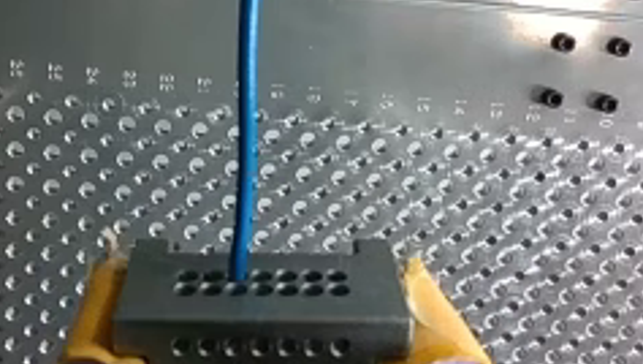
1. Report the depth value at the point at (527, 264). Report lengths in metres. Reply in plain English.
The distance between the lens and the point at (527, 264) is 0.485 m.
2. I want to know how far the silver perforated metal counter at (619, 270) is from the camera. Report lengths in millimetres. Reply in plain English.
Looking through the camera, the silver perforated metal counter at (619, 270) is about 491 mm away.
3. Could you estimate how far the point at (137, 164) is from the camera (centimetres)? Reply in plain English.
Looking through the camera, the point at (137, 164) is about 44.5 cm away.
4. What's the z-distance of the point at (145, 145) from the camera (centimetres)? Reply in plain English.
Measured from the camera, the point at (145, 145) is 44.3 cm away.
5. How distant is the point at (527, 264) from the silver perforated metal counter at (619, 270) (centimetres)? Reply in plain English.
A string stretched from the silver perforated metal counter at (619, 270) to the point at (527, 264) would measure 5.4 cm.
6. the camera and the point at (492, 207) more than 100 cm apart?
No
